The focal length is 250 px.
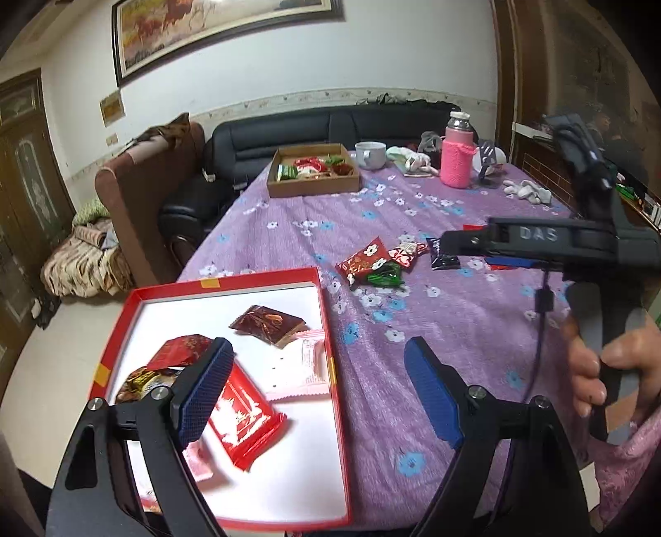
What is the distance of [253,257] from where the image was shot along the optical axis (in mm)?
376

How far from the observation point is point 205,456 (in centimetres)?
15.8

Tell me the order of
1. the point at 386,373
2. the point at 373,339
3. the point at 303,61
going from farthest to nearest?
the point at 303,61 → the point at 373,339 → the point at 386,373

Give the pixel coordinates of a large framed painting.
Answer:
[223,29]

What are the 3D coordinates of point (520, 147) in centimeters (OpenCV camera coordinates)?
(126.4, -77.5, 107.0)

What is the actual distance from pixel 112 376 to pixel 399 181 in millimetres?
655

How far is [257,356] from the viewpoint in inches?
9.29

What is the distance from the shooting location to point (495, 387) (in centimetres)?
18.8

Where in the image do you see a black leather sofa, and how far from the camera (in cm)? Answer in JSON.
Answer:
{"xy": [330, 128], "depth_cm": 141.7}

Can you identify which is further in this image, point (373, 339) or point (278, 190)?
point (278, 190)

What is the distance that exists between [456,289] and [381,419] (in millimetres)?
198

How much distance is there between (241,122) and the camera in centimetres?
148.0

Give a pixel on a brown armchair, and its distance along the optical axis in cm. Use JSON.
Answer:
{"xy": [140, 177], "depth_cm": 102.7}

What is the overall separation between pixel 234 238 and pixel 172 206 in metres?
1.085

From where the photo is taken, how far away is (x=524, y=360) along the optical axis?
199 millimetres

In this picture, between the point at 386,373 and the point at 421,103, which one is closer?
the point at 386,373

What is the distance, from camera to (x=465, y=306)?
0.896 ft

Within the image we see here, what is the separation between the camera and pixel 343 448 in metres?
0.154

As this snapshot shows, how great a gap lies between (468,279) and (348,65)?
1766 mm

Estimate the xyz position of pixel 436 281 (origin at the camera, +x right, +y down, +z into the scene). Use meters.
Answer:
(0.158, 0.013, 0.314)
